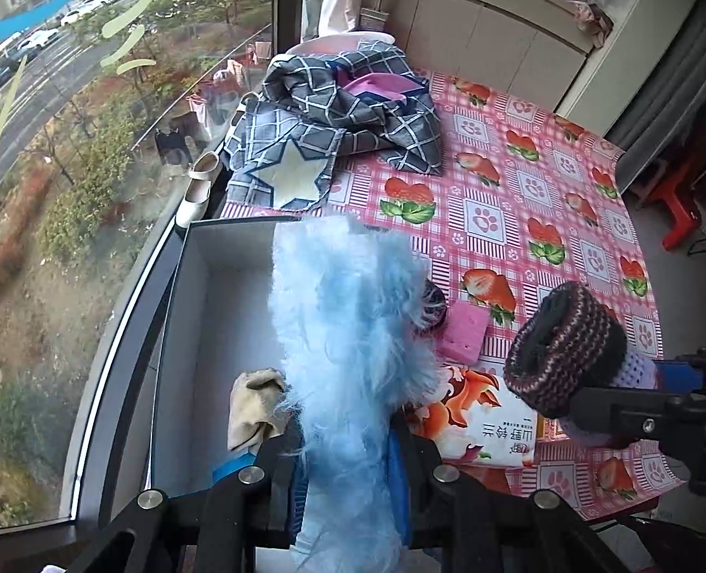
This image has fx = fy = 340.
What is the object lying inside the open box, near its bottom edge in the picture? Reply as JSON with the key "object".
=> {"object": "crumpled beige cloth"}
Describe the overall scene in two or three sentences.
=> A gripper is working over a table beside a large window, with a pink strawberry-patterned cloth covering the tabletop. An open grey box and a number of household items are spread out on it. Outside the window there are bushes, dry ground and a road with parked cars.
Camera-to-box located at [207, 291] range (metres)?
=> 0.374 m
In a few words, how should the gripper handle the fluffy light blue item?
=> Grip it gently, without pulling the fluff.
